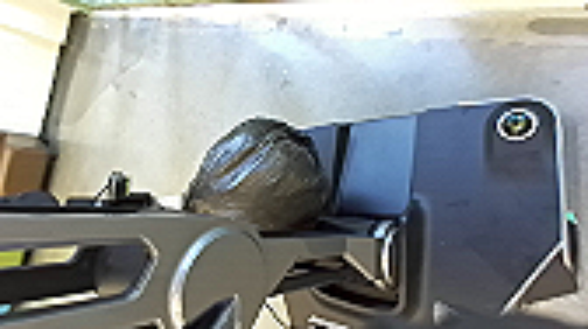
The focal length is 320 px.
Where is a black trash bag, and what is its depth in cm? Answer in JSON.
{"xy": [260, 187], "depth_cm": 51.0}
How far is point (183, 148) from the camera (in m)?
1.678
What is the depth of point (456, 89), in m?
0.826
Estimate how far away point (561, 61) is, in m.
0.694
